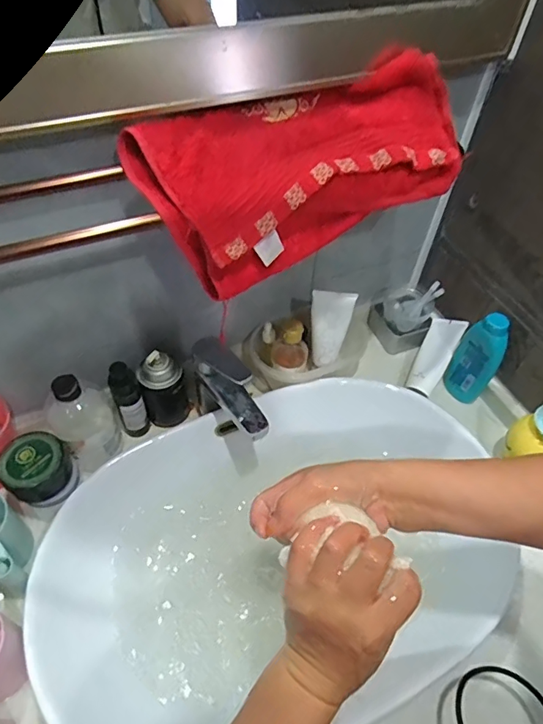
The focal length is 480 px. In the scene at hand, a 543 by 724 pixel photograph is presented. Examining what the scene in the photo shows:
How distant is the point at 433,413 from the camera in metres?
0.671

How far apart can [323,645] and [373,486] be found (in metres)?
0.124

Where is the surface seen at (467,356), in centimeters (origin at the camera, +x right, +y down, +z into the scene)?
(29.3, -0.8, 71.8)

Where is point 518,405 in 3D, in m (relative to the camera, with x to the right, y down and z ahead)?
(0.371, 0.065, 0.720)

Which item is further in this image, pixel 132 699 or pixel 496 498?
pixel 132 699

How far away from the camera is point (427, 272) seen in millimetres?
821

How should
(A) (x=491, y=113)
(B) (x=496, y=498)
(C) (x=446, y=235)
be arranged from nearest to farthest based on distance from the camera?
(B) (x=496, y=498), (A) (x=491, y=113), (C) (x=446, y=235)

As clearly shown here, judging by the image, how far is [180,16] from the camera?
0.859 meters

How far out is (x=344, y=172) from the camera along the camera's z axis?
0.468 m

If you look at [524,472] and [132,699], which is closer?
[524,472]

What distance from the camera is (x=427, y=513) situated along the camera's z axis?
38.4 centimetres

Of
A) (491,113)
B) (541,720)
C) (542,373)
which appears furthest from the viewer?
(542,373)

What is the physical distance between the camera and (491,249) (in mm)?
683

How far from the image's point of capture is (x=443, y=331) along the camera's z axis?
78.7 cm

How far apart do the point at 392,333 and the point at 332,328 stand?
0.188 meters

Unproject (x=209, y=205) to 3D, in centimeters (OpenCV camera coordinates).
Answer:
(-5.4, -13.7, 42.1)

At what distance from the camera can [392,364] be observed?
2.790 feet

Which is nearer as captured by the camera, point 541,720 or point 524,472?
point 524,472

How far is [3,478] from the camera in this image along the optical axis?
0.553m

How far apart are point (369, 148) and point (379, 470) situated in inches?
12.54

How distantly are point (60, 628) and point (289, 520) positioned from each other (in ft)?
1.066

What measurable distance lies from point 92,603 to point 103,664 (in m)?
0.067

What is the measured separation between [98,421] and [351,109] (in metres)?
0.497
